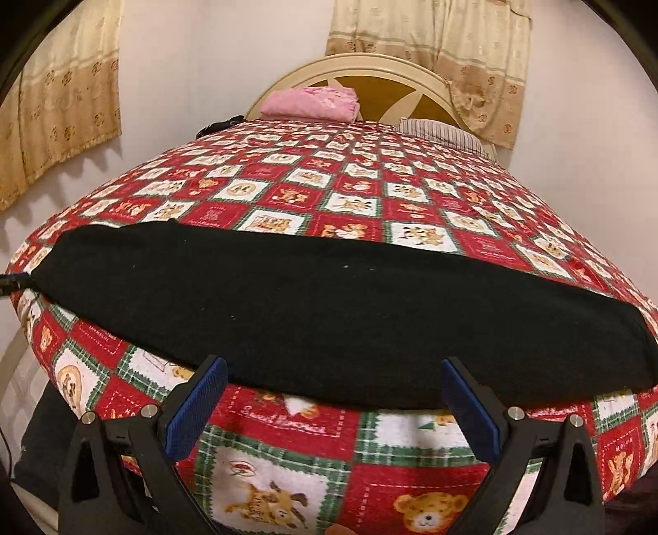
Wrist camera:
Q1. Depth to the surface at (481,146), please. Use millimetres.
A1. 1200

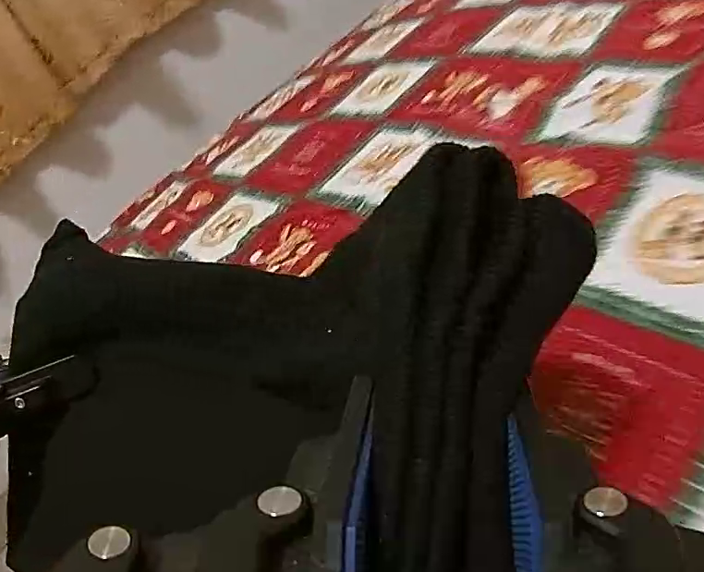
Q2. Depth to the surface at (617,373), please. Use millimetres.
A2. 197

